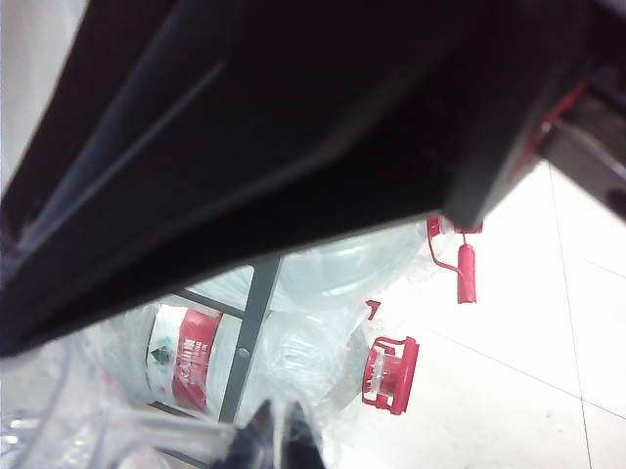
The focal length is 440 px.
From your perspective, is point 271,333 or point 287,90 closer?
point 287,90

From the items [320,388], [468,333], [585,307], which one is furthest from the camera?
[585,307]

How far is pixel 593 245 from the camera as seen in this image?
135.6 centimetres

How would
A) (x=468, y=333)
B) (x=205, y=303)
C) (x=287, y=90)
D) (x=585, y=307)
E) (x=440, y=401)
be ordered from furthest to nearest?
(x=585, y=307) → (x=468, y=333) → (x=440, y=401) → (x=205, y=303) → (x=287, y=90)

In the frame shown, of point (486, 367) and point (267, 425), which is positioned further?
point (486, 367)

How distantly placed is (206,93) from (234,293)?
1.297 feet

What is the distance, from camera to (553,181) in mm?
1578

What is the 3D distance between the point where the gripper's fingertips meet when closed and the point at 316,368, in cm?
49.4

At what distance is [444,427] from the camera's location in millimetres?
828

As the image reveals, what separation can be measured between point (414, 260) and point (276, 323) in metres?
0.221

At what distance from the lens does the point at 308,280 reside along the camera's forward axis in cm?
40.7

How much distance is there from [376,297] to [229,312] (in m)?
0.360

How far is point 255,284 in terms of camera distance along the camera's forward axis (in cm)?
37.2

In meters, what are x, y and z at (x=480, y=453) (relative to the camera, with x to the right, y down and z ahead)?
(0.289, 0.396, 0.809)

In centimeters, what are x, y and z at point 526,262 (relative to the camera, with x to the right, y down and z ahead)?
(56.4, 7.3, 122.3)

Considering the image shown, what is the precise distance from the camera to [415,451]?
2.571 feet

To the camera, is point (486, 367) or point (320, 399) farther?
point (486, 367)

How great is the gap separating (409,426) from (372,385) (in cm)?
25.3

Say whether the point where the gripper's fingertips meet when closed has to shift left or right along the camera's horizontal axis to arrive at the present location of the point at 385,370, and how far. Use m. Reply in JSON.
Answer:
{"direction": "right", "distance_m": 0.099}

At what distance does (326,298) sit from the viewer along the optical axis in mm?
424

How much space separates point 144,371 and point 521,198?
4.147ft

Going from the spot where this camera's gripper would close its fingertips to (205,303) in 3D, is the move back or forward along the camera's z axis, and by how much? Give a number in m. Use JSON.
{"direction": "forward", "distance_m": 0.359}

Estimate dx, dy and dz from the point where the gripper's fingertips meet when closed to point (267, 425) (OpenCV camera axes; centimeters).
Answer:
(-0.1, -0.1, -0.7)

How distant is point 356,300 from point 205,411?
296mm

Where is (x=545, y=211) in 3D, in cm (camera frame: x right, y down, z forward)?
(71.7, -7.7, 142.7)

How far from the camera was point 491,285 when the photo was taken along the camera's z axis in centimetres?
112.6

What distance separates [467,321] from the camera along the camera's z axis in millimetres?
1022
